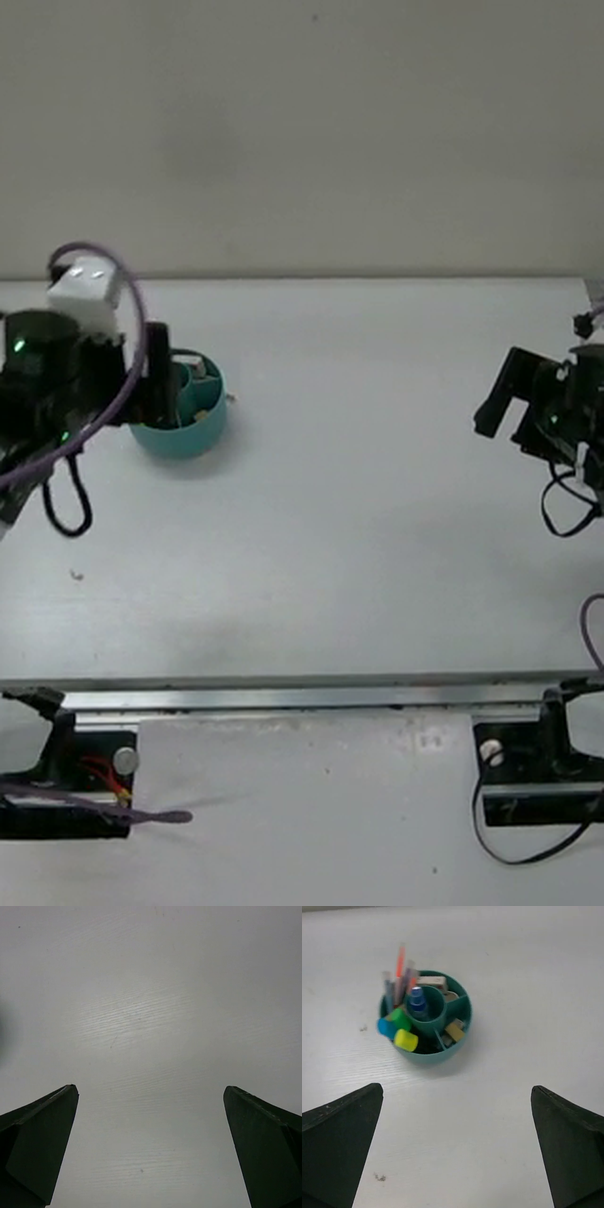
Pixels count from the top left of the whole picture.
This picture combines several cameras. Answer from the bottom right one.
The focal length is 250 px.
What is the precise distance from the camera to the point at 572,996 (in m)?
0.522

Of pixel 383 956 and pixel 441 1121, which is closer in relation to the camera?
pixel 441 1121

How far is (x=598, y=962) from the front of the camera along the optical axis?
0.548 meters

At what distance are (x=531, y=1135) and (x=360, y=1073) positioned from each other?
1.104 feet

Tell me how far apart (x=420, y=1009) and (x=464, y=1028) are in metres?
0.101

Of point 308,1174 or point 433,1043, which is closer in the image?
point 308,1174

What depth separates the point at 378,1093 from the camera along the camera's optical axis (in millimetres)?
149

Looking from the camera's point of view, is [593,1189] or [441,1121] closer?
[593,1189]

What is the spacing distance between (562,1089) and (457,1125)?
21.5cm

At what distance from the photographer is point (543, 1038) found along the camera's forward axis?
0.494 metres

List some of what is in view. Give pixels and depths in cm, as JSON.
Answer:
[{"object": "blue cap", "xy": [417, 1003], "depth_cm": 35.3}, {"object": "pale eraser", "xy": [433, 982], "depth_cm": 41.2}, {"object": "teal tub", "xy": [430, 1056], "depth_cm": 39.4}, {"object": "tan eraser", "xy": [454, 1031], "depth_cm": 43.1}]

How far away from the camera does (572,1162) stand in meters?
0.089

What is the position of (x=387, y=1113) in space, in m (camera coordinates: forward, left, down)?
(0.445, 0.118, 0.101)

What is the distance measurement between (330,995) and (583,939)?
1.883 ft

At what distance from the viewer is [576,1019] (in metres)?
0.508

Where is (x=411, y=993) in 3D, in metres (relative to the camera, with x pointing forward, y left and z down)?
(0.337, 0.055, -0.086)

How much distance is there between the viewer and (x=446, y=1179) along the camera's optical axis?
0.421 metres

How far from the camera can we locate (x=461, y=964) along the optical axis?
20.80 inches
